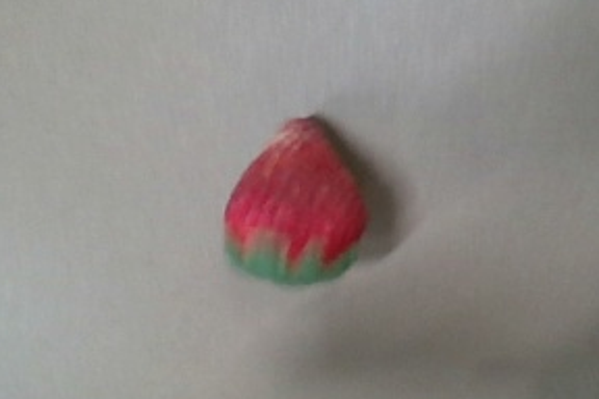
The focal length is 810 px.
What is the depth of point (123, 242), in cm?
21.4
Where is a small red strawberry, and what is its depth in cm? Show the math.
Location: (296, 215)
Opposite edges: (250, 274), (342, 164)
Size in pixels = √((342 − 250)² + (274 − 164)²) = 143 px
True size ≈ 3.2 cm
Distance from the camera = focal length × true size / size in pixels = 810 × 3.2 / 143 = 18.1 cm
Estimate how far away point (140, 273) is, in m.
0.21
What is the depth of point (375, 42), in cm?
17.8
